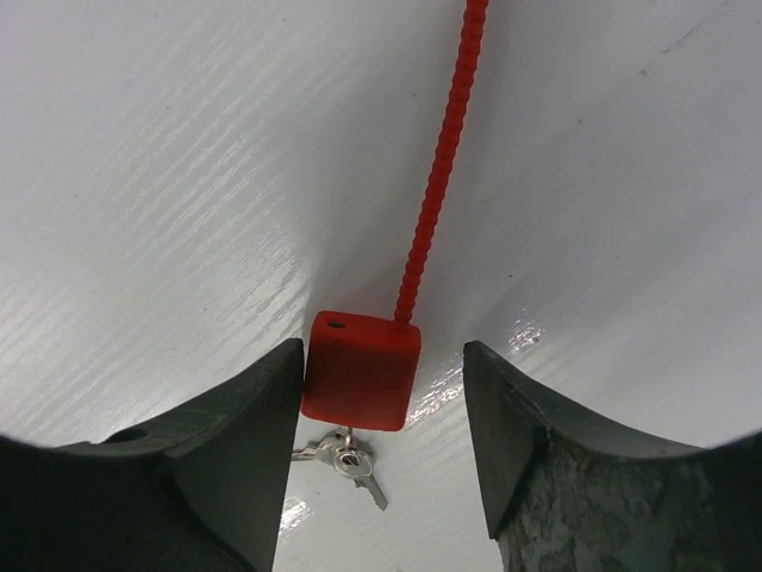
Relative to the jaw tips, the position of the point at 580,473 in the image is lower.
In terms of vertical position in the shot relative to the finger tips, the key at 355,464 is further down.
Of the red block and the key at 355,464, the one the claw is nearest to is the red block.
